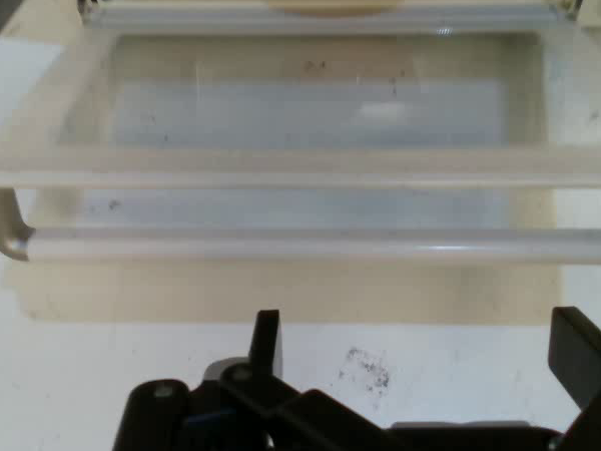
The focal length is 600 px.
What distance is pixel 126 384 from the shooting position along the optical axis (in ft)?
1.424

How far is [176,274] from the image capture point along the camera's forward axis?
1.537 feet

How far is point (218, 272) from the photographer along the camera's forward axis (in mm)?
470

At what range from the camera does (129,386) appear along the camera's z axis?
0.433 metres

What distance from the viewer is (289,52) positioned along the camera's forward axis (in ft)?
1.759

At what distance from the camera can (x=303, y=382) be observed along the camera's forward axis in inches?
17.14

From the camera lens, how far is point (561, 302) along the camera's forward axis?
0.454 m

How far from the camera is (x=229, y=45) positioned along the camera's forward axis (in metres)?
0.538
